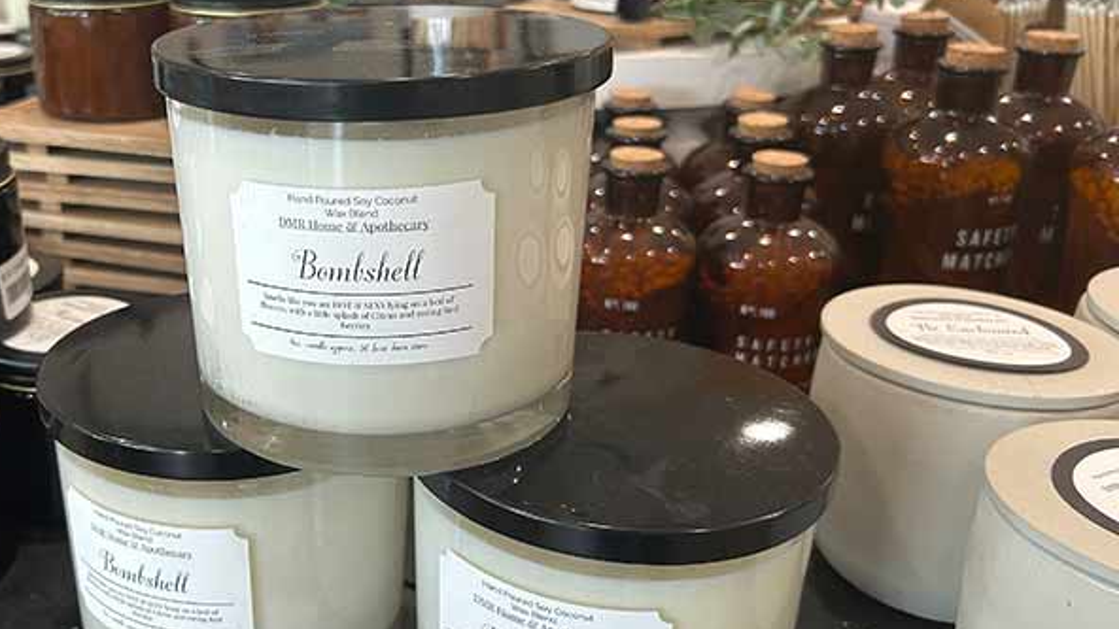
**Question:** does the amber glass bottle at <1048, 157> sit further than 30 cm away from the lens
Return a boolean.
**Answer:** true

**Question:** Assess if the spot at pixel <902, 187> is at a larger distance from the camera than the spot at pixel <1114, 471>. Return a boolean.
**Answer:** true

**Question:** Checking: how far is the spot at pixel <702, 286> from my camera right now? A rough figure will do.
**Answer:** around 59 cm

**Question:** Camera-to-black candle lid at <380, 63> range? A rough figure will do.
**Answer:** around 41 cm

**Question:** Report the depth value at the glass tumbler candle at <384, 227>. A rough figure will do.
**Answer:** around 40 cm

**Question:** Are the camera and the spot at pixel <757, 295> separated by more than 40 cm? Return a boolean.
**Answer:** true

